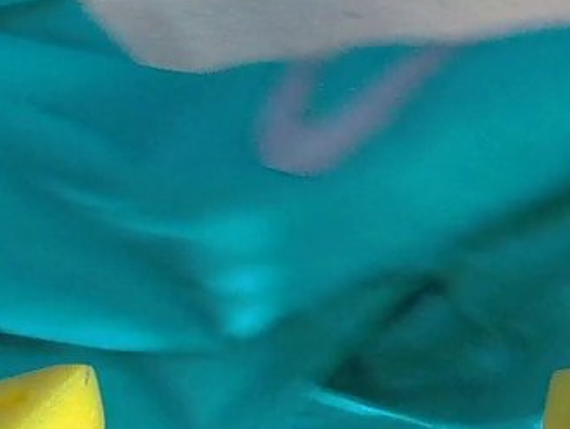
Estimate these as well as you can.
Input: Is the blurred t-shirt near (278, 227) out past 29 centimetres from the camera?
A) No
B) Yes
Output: A)
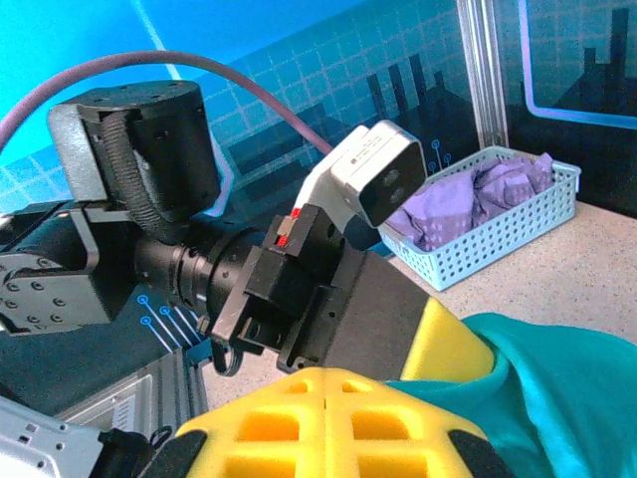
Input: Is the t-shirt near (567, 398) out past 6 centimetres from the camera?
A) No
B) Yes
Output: B)
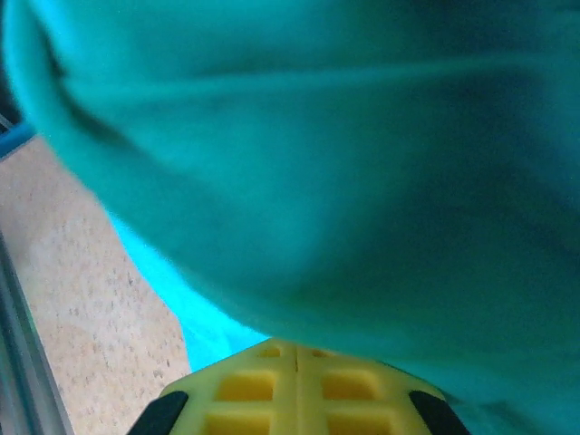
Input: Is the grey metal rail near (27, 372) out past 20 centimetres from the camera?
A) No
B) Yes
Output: B)
